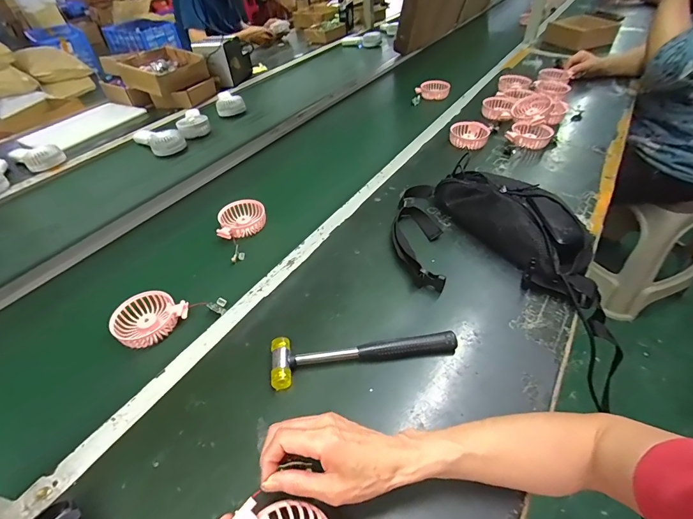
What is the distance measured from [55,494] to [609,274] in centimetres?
151.2

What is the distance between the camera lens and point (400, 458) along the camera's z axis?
0.322 meters

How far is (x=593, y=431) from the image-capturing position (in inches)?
13.36

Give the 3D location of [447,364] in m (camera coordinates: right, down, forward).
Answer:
(0.130, 0.136, 0.466)

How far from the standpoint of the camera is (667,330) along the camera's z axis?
126.0cm

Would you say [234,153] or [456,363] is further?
[234,153]

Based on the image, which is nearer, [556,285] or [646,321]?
[556,285]

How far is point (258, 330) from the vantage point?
50.1 cm

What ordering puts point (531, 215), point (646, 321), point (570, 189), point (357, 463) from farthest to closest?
point (646, 321), point (570, 189), point (531, 215), point (357, 463)

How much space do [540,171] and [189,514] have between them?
0.878 m

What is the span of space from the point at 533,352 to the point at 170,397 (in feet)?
1.523

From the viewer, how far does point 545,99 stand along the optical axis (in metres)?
0.945

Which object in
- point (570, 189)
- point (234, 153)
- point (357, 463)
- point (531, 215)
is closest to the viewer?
point (357, 463)

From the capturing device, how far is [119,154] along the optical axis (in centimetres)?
98.5

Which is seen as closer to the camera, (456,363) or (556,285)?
(456,363)

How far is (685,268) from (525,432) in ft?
4.602

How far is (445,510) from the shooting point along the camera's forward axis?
0.351 m

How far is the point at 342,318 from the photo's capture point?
51.5cm

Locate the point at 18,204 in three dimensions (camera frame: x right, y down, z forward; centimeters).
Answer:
(-77.4, -12.9, 84.7)

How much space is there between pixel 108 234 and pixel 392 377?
708 mm

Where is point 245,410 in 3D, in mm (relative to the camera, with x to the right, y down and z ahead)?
(-118, 178, 423)

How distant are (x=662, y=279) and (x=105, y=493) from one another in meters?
1.611

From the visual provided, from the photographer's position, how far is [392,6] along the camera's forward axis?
2.165 m
